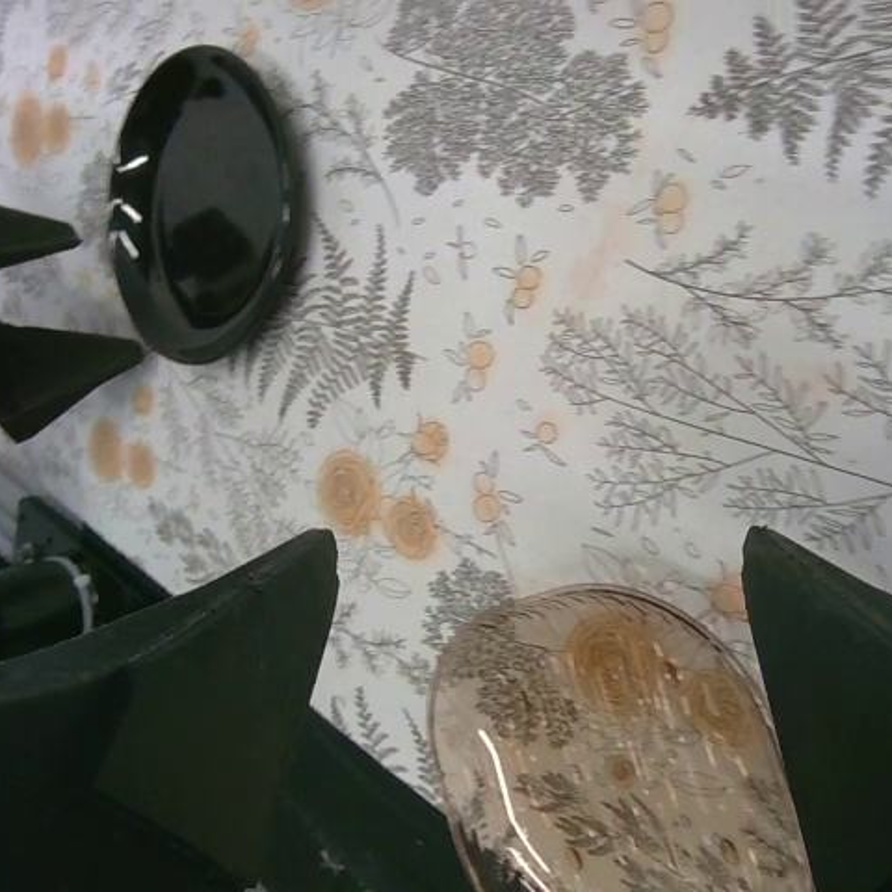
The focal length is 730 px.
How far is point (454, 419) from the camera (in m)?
0.299
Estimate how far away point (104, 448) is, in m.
0.449
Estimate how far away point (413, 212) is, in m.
0.302
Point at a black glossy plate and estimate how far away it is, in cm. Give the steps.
Pixel: (203, 177)
Opposite edges: (198, 363), (210, 47)
Apparent size = √((210 − 198)² + (363 − 47)²) = 316 px
Physical size ≈ 14.7 cm
Distance from the camera = focal length × physical size ÷ apparent size = 730 × 14.7 ÷ 316 = 34.0 cm
